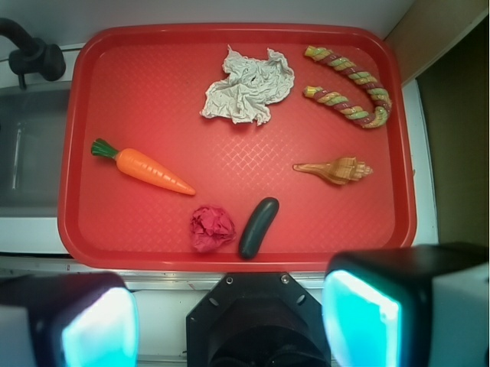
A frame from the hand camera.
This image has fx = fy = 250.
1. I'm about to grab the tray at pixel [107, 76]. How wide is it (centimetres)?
Roughly 40.3 centimetres.
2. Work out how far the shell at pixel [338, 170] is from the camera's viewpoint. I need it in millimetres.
I'd say 273 millimetres.
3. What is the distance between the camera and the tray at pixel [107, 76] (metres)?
The depth is 0.308 metres.
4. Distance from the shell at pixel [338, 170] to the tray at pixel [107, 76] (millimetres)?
They're about 301 millimetres apart.
